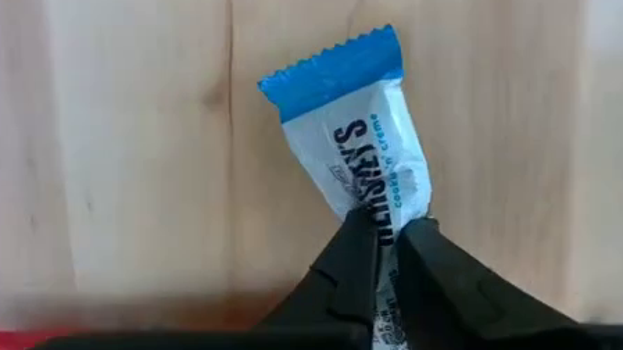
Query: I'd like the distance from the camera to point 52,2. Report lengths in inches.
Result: It's roughly 4.7 in from the lens.
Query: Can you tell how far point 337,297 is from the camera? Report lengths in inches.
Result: Point 337,297 sits about 2.6 in away.
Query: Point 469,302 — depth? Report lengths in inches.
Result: It's about 2.5 in away.
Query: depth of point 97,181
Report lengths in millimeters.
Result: Somewhere near 125 mm.
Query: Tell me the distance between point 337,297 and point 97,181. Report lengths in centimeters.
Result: Around 8.6 cm, point to point.
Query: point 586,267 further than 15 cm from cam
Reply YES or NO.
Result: NO
